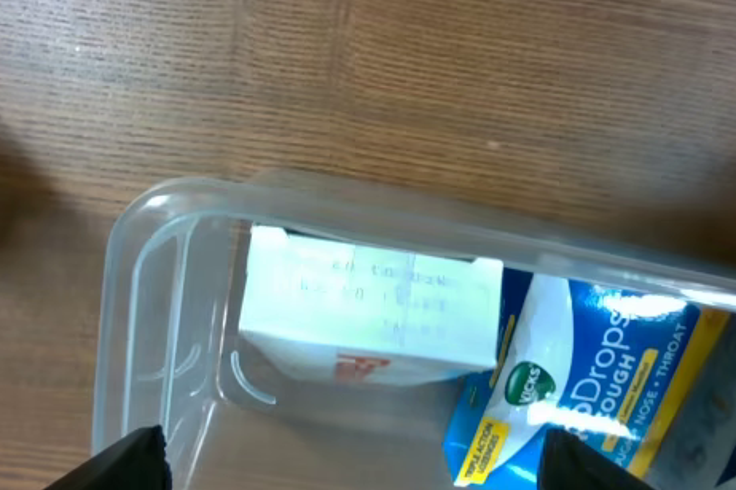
Prompt: Report the depth value at the container @ 311,476. [millimetres] Return JSON.
Response: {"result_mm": 252}

Prompt: Please say if the container @ 311,476 is on the left or right of the tool. Return JSON.
Response: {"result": "left"}

Prompt: Figure out if the end effector must move up or down in its own image frame to point at the container @ 311,476. Return JSON.
Response: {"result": "down"}

